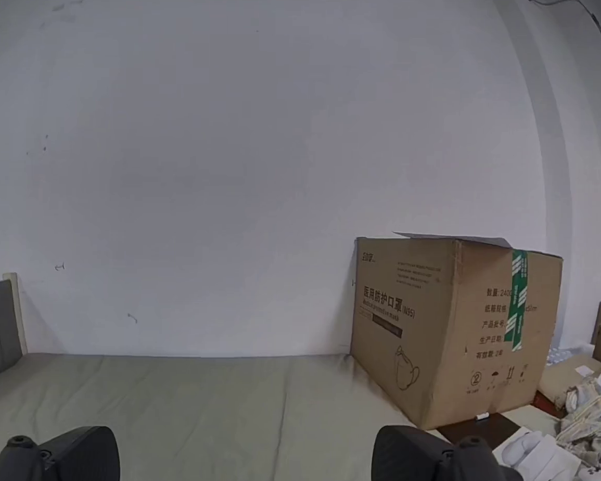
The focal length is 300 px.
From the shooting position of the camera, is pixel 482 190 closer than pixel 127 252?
No

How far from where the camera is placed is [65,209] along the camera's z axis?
3.168 ft

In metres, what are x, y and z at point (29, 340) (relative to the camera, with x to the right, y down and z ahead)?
(-1.219, 0.398, 0.890)

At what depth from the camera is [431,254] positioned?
2.465 feet

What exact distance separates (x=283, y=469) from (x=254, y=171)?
1.013 meters

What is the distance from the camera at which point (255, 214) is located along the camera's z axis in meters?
1.153

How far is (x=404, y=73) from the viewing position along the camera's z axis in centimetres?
129.5

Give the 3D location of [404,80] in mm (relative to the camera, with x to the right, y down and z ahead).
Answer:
(525, -786, 1294)

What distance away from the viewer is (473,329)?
666 mm

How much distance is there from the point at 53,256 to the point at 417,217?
161.5 cm

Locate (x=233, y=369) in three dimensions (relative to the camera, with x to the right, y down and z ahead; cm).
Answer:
(-23.3, 46.5, 97.4)

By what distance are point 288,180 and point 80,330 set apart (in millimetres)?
1082

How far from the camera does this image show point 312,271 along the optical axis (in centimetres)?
120.6

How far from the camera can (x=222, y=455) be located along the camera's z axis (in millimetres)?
500

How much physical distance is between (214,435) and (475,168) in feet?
5.342

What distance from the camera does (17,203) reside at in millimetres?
900

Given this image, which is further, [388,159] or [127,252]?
[388,159]

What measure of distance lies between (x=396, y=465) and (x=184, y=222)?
1.129 m

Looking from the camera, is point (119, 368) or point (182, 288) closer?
point (119, 368)

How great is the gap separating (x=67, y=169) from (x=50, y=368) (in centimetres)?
83.1

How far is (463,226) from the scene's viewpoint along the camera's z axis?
138.3 centimetres
